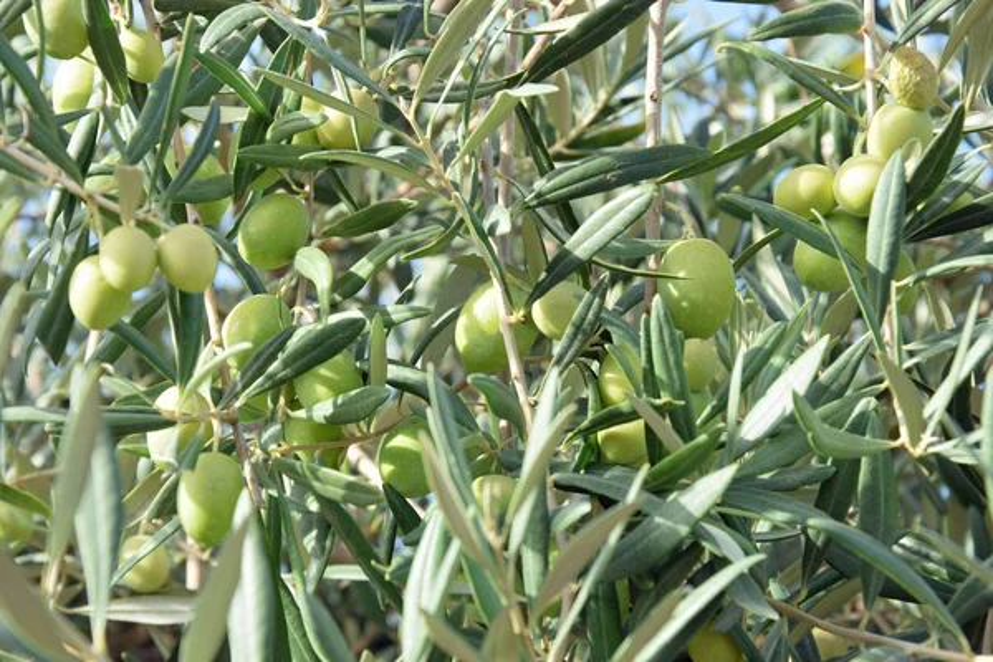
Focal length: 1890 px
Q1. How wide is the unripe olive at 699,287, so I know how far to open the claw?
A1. 1.8 cm

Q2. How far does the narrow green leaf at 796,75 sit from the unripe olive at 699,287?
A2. 7.4 cm

